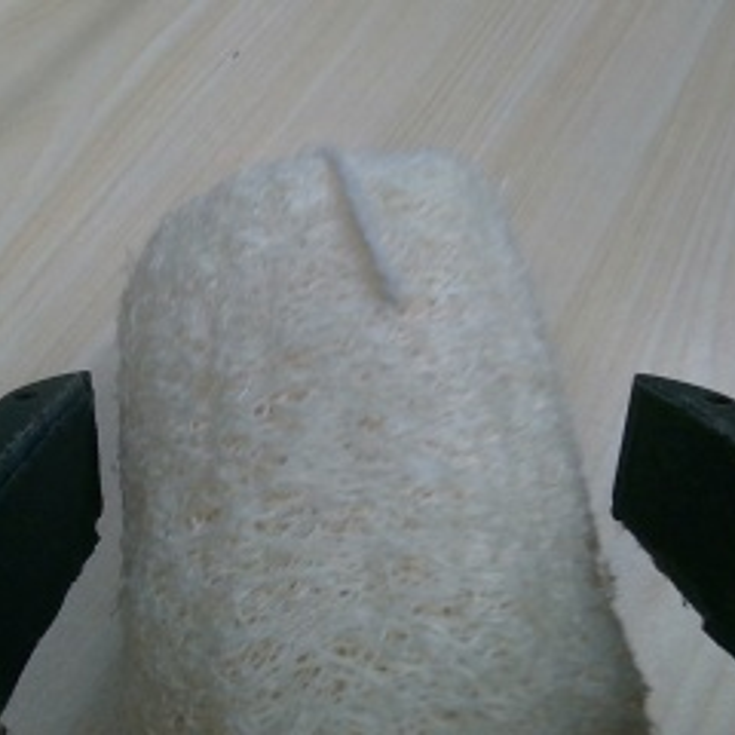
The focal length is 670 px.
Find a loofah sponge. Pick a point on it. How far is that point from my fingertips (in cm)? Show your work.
Where the fingertips would meet: pixel (360, 405), depth ≈ 11.2 cm
Loofah sponge: pixel (365, 592), depth ≈ 6.5 cm
Forward = object depth - fingertip depth = 6.5 - 11.2 = -4.7 cm
Right of the fingertips ≈ -0.4 cm
Down from the fingertips ≈ 1.5 cm
Straight-line distance = sqrt(forward^2 + right^2 + down^2) = sqrt((-4.7)^2 + (-0.4)^2 + 1.5^2) = 4.9 cm
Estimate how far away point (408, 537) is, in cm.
6.7
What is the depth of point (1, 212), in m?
0.152
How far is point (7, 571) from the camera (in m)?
0.069
